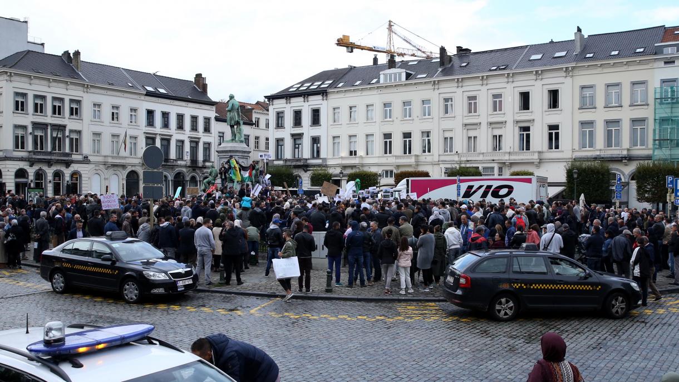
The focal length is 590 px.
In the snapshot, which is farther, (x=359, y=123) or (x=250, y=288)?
(x=359, y=123)

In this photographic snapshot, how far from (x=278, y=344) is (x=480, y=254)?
479 centimetres

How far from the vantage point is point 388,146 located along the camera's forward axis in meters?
58.0

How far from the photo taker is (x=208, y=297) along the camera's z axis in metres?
14.6

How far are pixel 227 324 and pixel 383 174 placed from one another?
46.8 meters

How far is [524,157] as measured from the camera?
50250 mm

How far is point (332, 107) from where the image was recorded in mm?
60781

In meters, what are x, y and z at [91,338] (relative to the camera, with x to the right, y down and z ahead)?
(-1.74, 1.03, 4.11)

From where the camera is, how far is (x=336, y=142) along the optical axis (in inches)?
2406

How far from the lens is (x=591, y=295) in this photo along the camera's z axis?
12.1 meters

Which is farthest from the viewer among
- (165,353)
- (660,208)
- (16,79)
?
(16,79)

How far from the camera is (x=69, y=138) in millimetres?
58688

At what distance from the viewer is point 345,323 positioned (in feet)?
39.0

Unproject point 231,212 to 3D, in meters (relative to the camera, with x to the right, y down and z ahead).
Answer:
(-3.23, 0.66, 17.50)

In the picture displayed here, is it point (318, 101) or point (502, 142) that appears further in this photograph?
point (318, 101)

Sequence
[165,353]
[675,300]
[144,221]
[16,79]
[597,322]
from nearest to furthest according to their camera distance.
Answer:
[165,353] < [597,322] < [675,300] < [144,221] < [16,79]

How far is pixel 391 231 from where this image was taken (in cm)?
1502

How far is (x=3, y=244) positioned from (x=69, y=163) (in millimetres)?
41885

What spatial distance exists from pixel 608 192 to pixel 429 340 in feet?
130

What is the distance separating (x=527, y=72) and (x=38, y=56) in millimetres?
46113

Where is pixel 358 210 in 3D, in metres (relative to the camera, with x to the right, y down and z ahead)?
(0.62, 0.66, 19.61)

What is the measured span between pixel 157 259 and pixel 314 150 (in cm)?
4900
